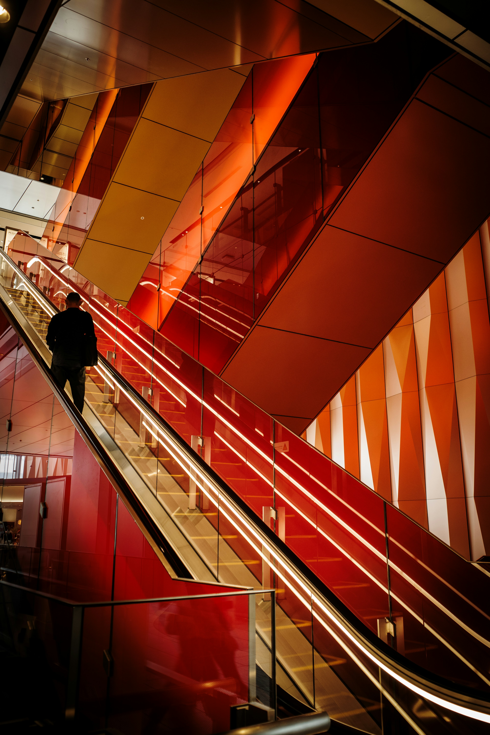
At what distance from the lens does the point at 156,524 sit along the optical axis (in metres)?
4.51

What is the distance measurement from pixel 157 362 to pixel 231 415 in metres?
2.12

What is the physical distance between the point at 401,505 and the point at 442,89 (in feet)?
21.1

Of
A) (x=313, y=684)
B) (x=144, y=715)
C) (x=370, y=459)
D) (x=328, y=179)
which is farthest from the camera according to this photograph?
(x=370, y=459)

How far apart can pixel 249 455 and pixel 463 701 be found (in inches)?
114

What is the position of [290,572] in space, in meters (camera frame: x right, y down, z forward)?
(0.35, 1.59, 4.13)

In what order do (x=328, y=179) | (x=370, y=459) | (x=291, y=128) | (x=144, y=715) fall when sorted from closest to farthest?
1. (x=144, y=715)
2. (x=328, y=179)
3. (x=291, y=128)
4. (x=370, y=459)

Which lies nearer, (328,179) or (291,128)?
(328,179)

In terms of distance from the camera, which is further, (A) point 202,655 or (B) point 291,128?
(B) point 291,128

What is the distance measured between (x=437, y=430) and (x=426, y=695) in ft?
19.3

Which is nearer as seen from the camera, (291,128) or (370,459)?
(291,128)

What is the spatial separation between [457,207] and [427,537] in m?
3.96

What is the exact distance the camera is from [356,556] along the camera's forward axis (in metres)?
4.59

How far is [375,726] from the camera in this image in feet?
12.1

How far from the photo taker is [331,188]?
6.16 meters

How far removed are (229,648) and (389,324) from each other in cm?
556

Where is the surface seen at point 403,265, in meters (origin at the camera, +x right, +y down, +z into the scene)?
(2.00, -1.28, 6.71)

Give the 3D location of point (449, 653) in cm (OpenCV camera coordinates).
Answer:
(171, 239, 446)

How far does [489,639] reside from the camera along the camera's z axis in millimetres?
4551

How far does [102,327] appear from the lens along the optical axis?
8.95 meters

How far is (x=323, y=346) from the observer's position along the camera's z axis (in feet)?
24.4

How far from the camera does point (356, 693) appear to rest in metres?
3.87

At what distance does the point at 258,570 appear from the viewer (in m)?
4.56
